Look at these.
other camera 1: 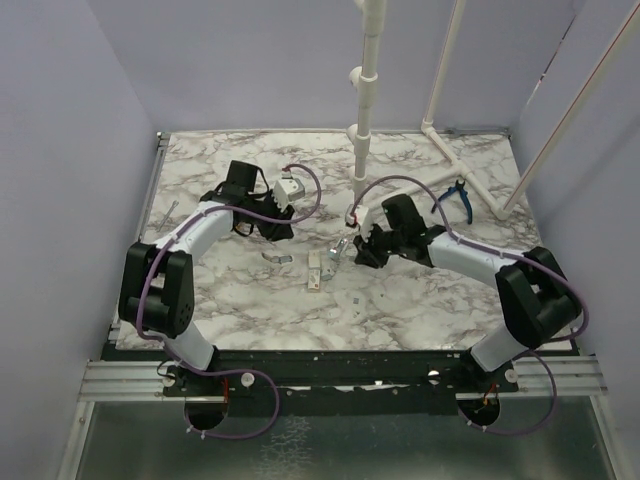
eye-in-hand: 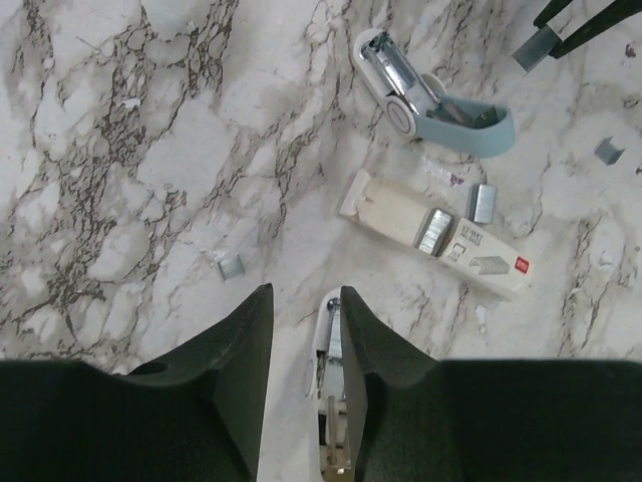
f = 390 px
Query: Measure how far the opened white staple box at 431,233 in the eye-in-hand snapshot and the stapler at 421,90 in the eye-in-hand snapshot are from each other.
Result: Approximately 8.3 centimetres
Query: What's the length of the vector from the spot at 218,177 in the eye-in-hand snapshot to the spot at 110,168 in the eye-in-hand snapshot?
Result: Approximately 5.9 centimetres
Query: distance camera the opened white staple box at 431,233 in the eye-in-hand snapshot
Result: Approximately 23.8 centimetres
